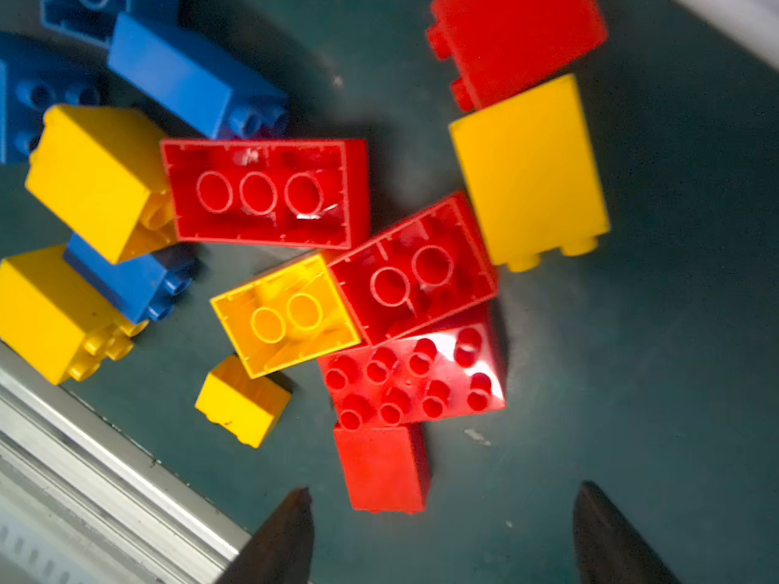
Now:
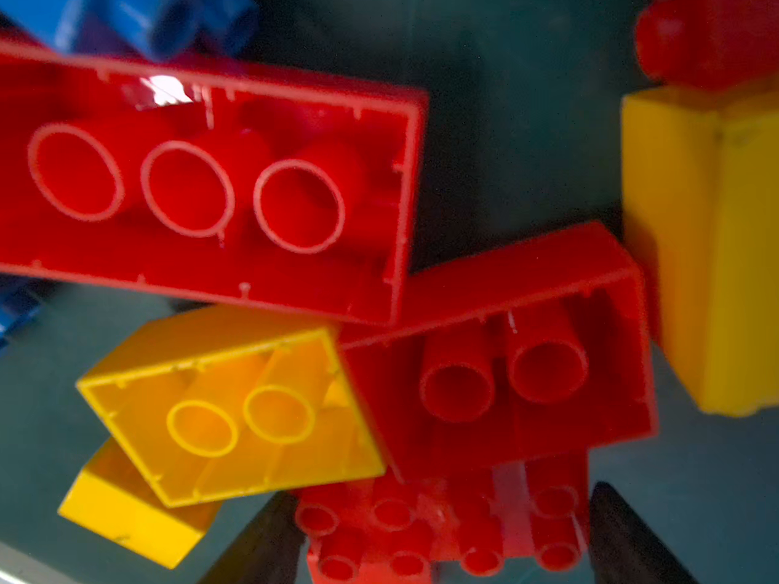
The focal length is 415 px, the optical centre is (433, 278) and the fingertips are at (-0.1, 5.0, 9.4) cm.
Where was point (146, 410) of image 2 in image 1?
[241, 315]
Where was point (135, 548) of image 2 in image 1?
[235, 431]
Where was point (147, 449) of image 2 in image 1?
[242, 341]
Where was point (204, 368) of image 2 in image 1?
[267, 284]
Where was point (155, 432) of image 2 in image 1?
[246, 330]
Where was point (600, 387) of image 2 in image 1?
[460, 271]
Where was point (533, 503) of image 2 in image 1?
[458, 365]
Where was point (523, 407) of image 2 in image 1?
[426, 290]
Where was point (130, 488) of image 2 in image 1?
[232, 385]
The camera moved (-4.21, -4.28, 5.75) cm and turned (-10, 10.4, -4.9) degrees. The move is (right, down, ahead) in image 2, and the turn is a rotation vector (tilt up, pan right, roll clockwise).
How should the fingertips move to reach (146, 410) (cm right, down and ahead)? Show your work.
Match in image 1: (241, 315)
Lens distortion: small
Corrected for the turn = (241, 315) rotated by (10, -10.4, 4.9) degrees = (139, 220)
Disparity in y = 220 - 410 = -190 px
Pixels from centre = 220 - 278 = -58 px
Depth = (focal length * move down - pixels from centre * move ahead) / disparity = (415 * (-4.28) - (-58) * 5.75) / (-190) = (-1776.2 - (-333.5)) / (-190) = -1442.7 / (-190) = 7.6 cm
Right of the camera = (x - centre x) * depth / focal length = (146 - 433) * 7.6 / 415 = -5.3 cm
Down from the camera = (y - centre y) * depth / focal length = (410 - 278) * 7.6 / 415 = 2.4 cm
From the fingertips = (right, down, depth) - fingertips = (-5.3, 2.4, 7.6) - (-0.1, 5.0, 9.4) = (-5.2, -2.6, -1.8) cm
If I closed now, would that point be between the fingertips? no
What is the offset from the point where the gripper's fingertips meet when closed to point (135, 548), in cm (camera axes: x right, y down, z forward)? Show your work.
Match in image 1: (235, 431)
Lens distortion: small
Corrected for the turn = (235, 431) rotated by (10, -10.4, 4.9) degrees = (134, 344)
Disparity in y = 344 - 548 = -204 px
Pixels from centre = 344 - 278 = 66 px
Depth = (focal length * move down - pixels from centre * move ahead) / disparity = (415 * (-4.28) - 66 * 5.75) / (-204) = (-1776.2 - 379.5) / (-204) = -2155.7 / (-204) = 10.6 cm
Right of the camera ≈ -7.6 cm
Down from the camera ≈ 6.5 cm
From the fingertips = (right, down, depth) - fingertips = (-7.6, 6.5, 10.6) - (-0.1, 5.0, 9.4) = (-7.5, 1.5, 1.2) cm
If I closed now, would that point be between the fingertips? no
